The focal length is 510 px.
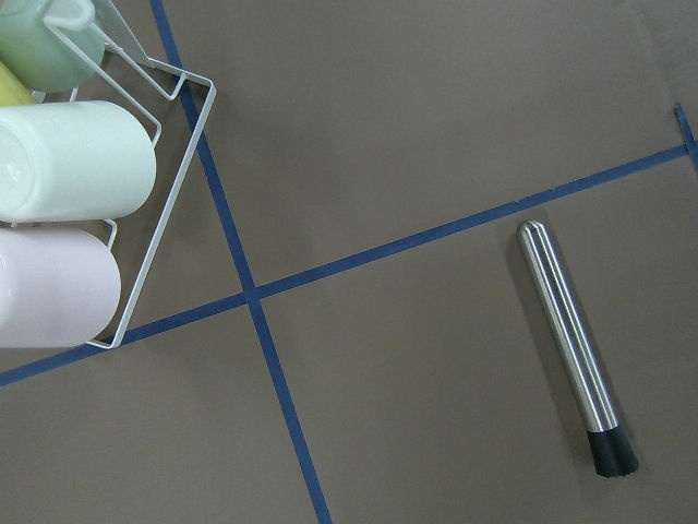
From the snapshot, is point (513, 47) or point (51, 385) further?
point (513, 47)

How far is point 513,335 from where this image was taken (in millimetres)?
420

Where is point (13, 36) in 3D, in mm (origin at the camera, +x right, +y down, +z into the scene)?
(-190, -129, 285)

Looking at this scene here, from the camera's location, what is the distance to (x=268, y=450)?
1.319 feet

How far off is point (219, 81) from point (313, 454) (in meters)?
0.317

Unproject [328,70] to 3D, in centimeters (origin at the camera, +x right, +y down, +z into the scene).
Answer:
(-1.7, -16.5, 43.2)

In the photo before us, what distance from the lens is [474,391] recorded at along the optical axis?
0.415 m

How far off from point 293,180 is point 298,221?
0.034 m

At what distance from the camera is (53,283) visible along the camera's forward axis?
0.269 m

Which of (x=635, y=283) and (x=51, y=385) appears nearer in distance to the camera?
(x=51, y=385)

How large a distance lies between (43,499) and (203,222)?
0.248 m

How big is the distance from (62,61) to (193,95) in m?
0.120

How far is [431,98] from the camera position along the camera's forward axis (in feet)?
1.424

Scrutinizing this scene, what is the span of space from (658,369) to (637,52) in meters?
0.277

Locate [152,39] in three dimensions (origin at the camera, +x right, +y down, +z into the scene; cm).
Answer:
(-16.6, -18.9, 42.6)

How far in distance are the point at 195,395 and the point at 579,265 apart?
334mm

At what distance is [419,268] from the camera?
16.58 inches

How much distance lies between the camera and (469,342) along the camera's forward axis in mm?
418

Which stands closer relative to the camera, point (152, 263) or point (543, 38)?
point (152, 263)

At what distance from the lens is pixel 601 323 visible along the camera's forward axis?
425mm

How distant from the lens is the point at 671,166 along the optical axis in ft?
1.444
